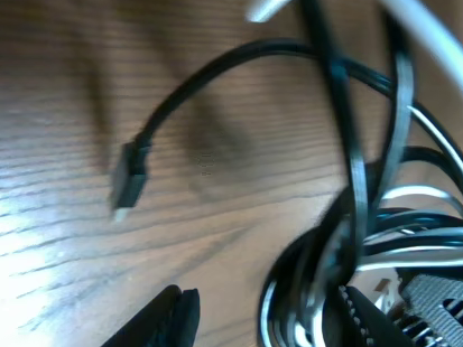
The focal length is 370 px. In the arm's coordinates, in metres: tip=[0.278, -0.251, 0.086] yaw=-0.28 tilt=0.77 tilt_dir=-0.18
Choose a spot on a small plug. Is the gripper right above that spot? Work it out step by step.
Small plug: at (131, 174)
Going straight down, the gripper lands at: (108, 194)
Error right in the image ≈ 0.011 m
Error up in the image ≈ 0.007 m
Image right, in the arm's axes = (cos(yaw), sin(yaw)) = (cos(-0.28), sin(-0.28)) = (0.961, -0.276)
Image up, in the arm's axes = (-sin(yaw), cos(yaw)) = (0.276, 0.961)
Move = error right * image right + error up * image up = 0.011 * (0.961, -0.276) + 0.007 * (0.276, 0.961) = (0.013, 0.004) m
Target = tip + move = (0.278, -0.251) + (0.013, 0.004) = (0.291, -0.247) m
Length of the move = sqrt(0.013^2 + 0.004^2) = 0.014 m
Lined up (within 0.02 m)? 0.014 < 0.02, so yes
